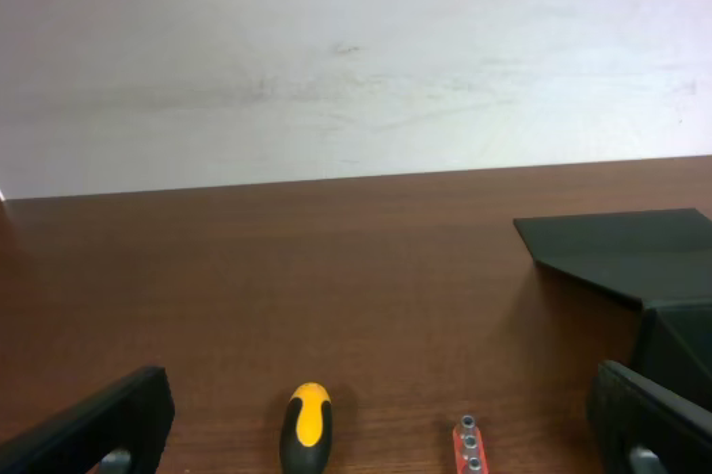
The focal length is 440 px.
(1) My fingers vs the screwdriver: how far apart, left to right? Tell me briefly.
Solution: My estimate is 4.1 cm to the left.
(2) Tell me how much farther the gripper must advance to line up with the screwdriver. Tell me briefly.
Solution: That'd be 10.2 cm.
